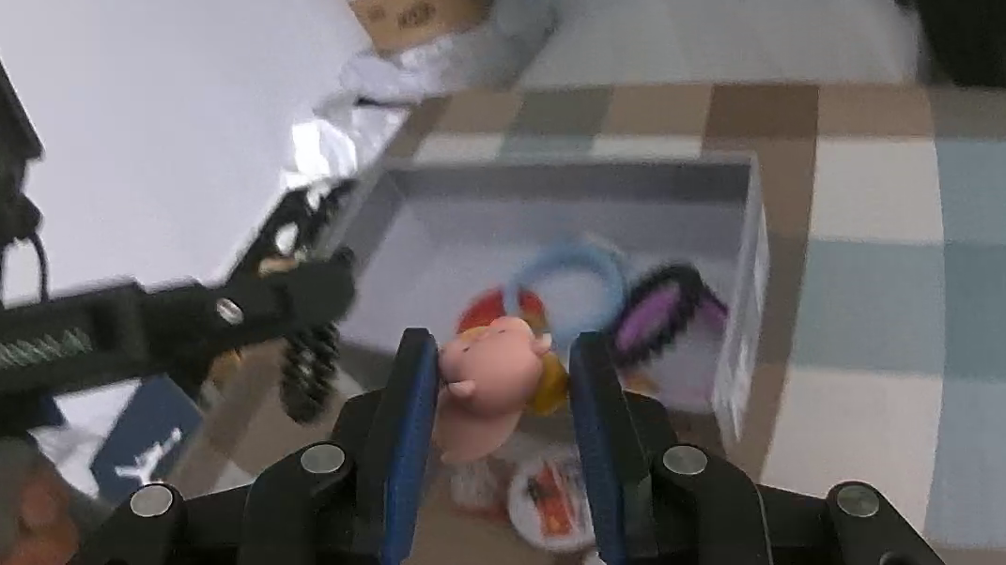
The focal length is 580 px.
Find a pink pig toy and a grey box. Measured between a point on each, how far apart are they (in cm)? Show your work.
Pink pig toy: at (492, 369), depth ≈ 11.0 cm
Grey box: at (435, 234), depth ≈ 31.2 cm
Difference across the image ≈ 3.8 cm
Depth difference = 31.2 - 11.0 = 20.2 cm
Straight-line distance = √(difference across the image² + depth difference²) = √(3.8² + 20.2²) = 20.6 cm
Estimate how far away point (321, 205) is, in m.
1.05
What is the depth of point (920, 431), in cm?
15.1
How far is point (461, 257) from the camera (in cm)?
30.5
